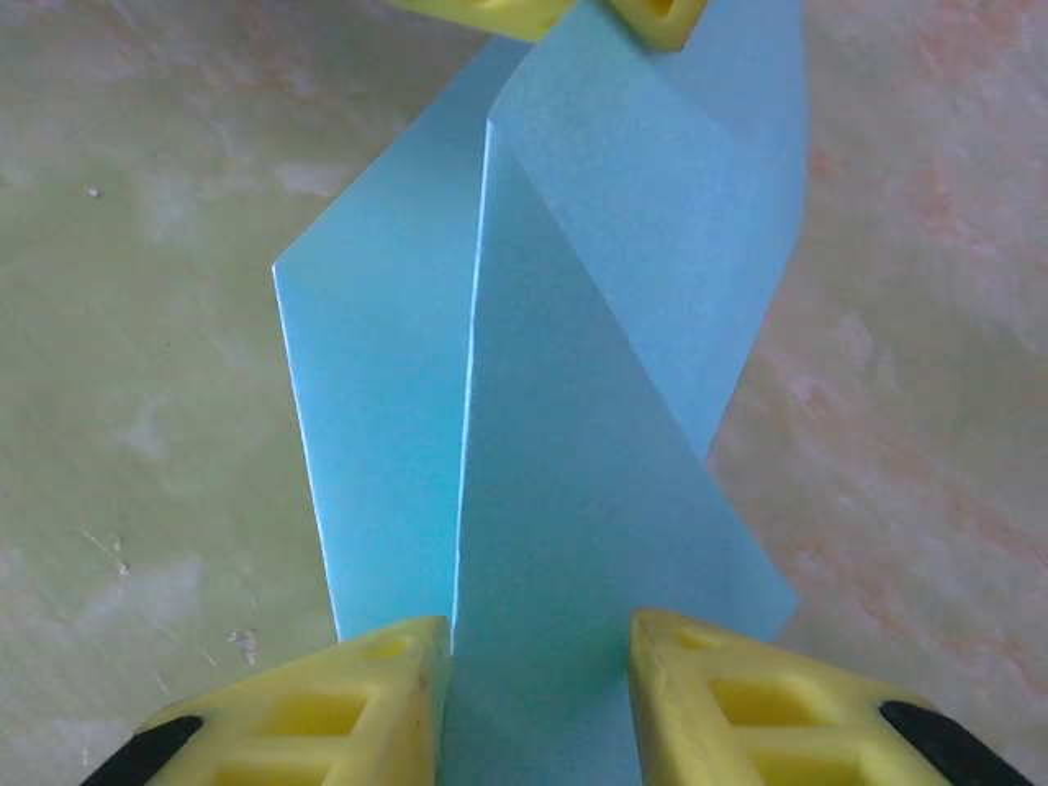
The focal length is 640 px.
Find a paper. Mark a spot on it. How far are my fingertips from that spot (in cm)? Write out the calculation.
Where the fingertips would meet: at (540, 643), depth ≈ 9.3 cm
Paper: at (639, 200), depth ≈ 10.2 cm
Forward = object depth − fingertip depth = 10.2 − 9.3 = 0.9 cm
Right of the fingertips ≈ 1.6 cm
Down from the fingertips ≈ -6.8 cm
Distance = √(forward² + right² + down²) = √(0.9² + 1.6² + (-6.8)²) = 7.0 cm
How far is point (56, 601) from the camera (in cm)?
9.8
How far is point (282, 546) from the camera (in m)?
0.112
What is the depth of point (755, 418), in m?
0.156
